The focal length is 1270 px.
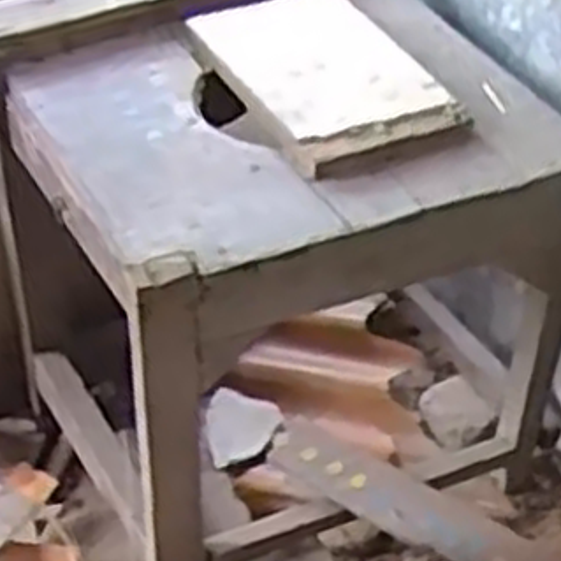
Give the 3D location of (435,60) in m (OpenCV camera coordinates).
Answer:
(0.147, -0.207, 1.211)

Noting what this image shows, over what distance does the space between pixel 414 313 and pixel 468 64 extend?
15.82 inches

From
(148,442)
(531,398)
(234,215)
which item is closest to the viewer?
(234,215)

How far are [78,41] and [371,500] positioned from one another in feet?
1.711

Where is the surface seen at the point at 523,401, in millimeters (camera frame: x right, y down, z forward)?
(246, 123, 1268)

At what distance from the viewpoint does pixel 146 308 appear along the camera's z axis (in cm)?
97.6

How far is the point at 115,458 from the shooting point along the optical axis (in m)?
1.313

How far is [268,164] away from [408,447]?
0.483 m

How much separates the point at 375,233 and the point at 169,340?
18.2 centimetres

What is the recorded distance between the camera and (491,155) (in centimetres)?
103.8

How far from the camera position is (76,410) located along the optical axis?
1378mm

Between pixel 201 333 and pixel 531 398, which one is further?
pixel 531 398

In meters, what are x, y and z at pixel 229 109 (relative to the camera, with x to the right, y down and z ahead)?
(-0.045, -0.152, 1.157)

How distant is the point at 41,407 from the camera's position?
139.0 centimetres

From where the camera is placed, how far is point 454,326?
1409mm

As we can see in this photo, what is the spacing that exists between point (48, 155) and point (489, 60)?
1.405ft

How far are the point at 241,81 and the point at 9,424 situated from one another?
1.620ft

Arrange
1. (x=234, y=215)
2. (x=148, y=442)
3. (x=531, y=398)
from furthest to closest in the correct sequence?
(x=531, y=398), (x=148, y=442), (x=234, y=215)

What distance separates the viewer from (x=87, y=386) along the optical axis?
1431 mm

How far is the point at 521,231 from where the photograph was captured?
3.472 feet

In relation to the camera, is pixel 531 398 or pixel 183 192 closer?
pixel 183 192

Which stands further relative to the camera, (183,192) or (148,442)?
(148,442)

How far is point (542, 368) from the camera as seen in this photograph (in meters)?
1.217
